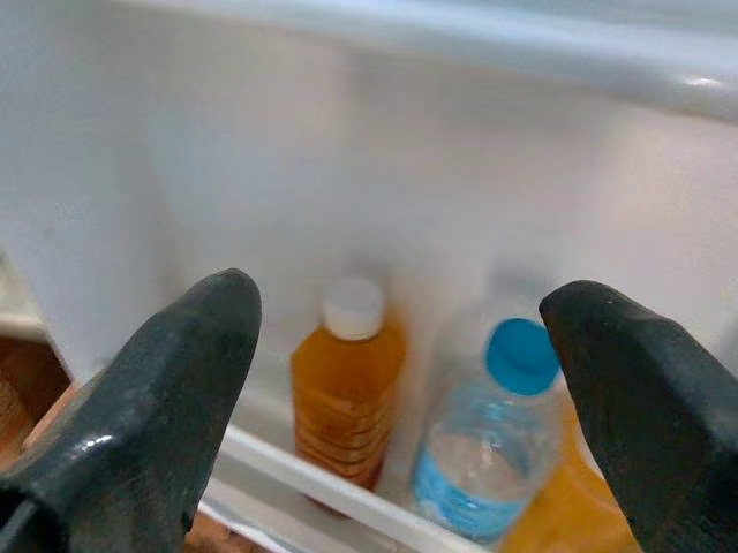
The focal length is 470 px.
[request] What gripper opening do I need for the white cap at (354,300) in cm?
[reply] 3.0
[request] Estimate how far from the lens the white cap at (354,300) is. [cm]
[reply] 22.3
[request] Kindly provide the distance between the white cap at (354,300) and the orange bottle at (347,365). [cm]
[reply] 3.7
